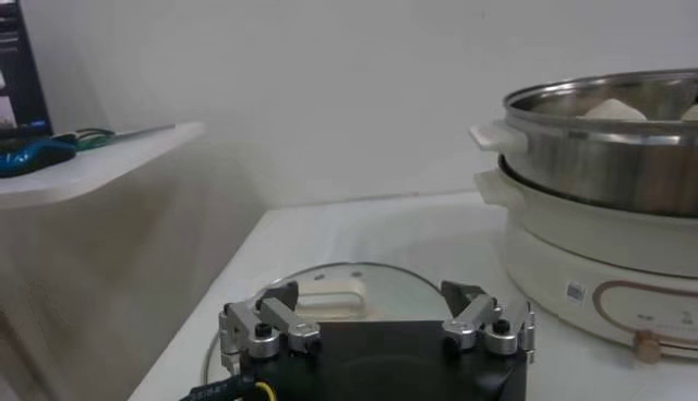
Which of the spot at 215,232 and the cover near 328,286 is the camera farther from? spot at 215,232
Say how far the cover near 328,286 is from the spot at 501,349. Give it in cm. 25.0
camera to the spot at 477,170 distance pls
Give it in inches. 28.1
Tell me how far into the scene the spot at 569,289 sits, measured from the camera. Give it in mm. 347
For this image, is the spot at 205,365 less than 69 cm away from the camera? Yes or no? yes
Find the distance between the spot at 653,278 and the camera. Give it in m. 0.294
